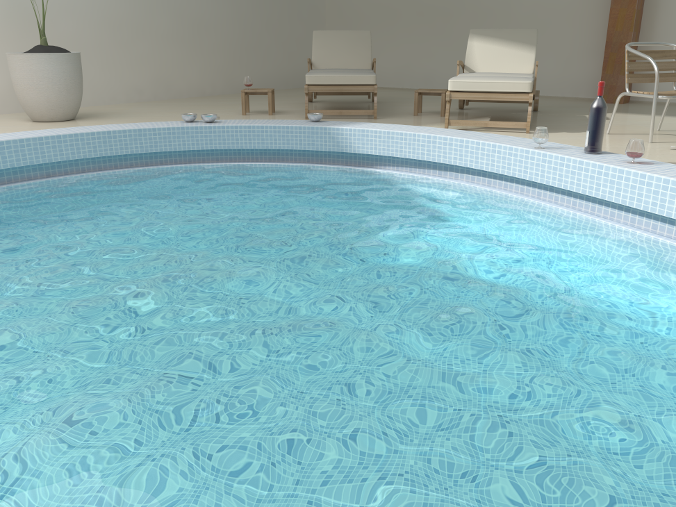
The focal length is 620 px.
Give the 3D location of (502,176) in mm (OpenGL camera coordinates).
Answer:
(1174, 552, -4386)

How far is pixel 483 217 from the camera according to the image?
3.73 m

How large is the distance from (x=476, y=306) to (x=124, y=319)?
1390mm

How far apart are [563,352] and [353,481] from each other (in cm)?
98

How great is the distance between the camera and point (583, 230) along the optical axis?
3.45 meters

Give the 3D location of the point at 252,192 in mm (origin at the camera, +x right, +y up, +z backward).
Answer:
(-604, 434, -4351)

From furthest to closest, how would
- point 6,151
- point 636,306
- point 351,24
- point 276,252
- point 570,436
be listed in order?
point 351,24
point 6,151
point 276,252
point 636,306
point 570,436

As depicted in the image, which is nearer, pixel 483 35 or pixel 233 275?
pixel 233 275

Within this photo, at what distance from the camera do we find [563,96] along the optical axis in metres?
8.25

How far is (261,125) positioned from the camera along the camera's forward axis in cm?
520

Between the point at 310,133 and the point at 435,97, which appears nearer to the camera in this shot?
the point at 310,133

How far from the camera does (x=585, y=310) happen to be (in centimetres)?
244

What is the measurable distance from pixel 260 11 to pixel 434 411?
857cm

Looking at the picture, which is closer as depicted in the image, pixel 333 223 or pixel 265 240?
pixel 265 240

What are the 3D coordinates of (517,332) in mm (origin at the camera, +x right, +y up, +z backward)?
(661, -290, -2265)

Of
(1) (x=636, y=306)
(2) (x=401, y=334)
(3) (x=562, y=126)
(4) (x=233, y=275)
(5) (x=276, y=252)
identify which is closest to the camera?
(2) (x=401, y=334)

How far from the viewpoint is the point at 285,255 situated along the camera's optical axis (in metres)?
3.08

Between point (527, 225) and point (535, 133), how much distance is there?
2.56ft

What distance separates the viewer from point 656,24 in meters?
7.35

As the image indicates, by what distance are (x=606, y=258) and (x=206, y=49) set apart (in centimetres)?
700

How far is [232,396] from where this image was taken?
73.3 inches

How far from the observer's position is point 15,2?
21.4 ft

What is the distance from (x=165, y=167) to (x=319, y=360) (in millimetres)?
3576
